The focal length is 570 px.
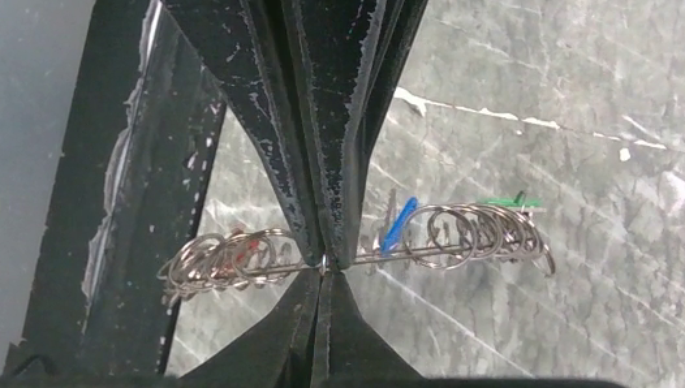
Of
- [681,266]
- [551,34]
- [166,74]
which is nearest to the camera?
[681,266]

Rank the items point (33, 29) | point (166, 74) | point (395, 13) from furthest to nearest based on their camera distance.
point (33, 29), point (166, 74), point (395, 13)

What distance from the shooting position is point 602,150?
0.34 meters

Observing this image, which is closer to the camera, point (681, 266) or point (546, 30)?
point (681, 266)

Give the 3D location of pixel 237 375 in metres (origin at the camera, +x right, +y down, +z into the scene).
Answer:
(-0.015, 0.025, 0.078)

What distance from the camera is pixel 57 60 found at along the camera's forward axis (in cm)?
42.3

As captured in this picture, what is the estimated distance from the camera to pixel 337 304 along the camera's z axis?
115 millimetres

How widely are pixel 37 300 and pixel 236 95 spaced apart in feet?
1.25

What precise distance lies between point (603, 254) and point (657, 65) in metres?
0.12

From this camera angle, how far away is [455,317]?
348 millimetres

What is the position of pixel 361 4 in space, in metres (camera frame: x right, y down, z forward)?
(0.003, -0.030, 0.092)

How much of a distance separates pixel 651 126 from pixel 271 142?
0.29 m

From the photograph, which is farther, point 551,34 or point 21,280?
point 21,280

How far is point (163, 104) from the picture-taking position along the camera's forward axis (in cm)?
40.0

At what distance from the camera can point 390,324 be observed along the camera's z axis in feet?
1.17

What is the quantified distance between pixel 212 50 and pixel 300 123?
2.2 centimetres

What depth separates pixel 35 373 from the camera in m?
0.41

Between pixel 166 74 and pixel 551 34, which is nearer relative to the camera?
pixel 551 34

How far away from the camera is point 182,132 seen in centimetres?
39.7

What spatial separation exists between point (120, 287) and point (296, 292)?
0.32 meters

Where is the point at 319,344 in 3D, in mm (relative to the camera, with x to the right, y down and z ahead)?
(-4, 25, 93)

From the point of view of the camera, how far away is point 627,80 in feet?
1.10

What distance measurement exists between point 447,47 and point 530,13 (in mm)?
54
